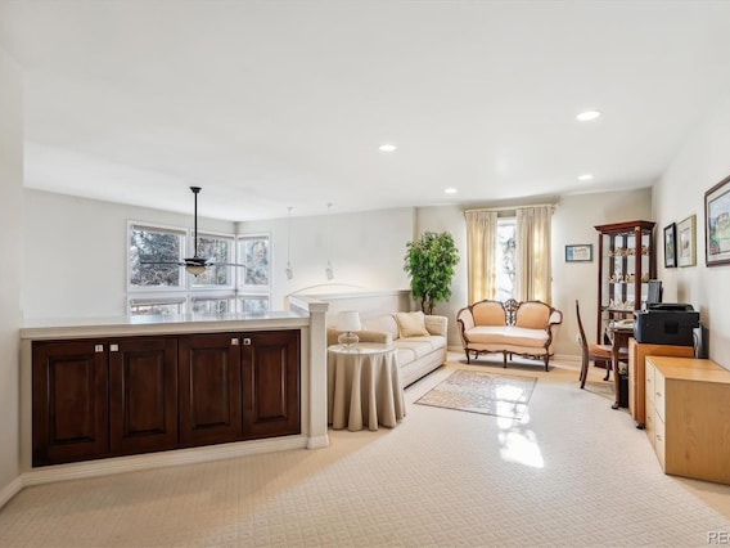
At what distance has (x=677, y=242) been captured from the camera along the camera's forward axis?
397cm

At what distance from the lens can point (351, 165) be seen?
15.4 feet

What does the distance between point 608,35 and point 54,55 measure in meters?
3.13

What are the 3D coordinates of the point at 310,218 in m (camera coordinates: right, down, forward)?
(-1.15, -1.18, 8.58)

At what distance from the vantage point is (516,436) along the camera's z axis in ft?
10.8

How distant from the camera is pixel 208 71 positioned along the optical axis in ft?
8.47

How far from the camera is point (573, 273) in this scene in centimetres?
612

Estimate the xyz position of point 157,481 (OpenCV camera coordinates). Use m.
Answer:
(-1.33, 1.33, 2.63)

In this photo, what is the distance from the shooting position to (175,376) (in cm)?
287

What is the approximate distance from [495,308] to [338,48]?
16.8ft

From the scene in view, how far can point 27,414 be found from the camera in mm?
2590

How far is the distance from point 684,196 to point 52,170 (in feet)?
22.8

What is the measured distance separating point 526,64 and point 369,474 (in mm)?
2783

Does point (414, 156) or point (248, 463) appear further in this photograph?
point (414, 156)

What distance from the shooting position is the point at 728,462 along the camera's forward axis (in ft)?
7.93

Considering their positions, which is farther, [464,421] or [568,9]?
[464,421]

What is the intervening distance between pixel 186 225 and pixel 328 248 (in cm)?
282

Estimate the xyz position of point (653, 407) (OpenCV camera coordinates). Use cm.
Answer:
(217, 100, 295)

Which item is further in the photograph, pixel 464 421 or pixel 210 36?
pixel 464 421

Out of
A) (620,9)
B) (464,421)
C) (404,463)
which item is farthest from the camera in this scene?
(464,421)

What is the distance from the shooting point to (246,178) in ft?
17.7

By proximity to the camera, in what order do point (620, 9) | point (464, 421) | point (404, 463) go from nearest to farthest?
point (620, 9) → point (404, 463) → point (464, 421)

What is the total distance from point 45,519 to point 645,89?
4506mm
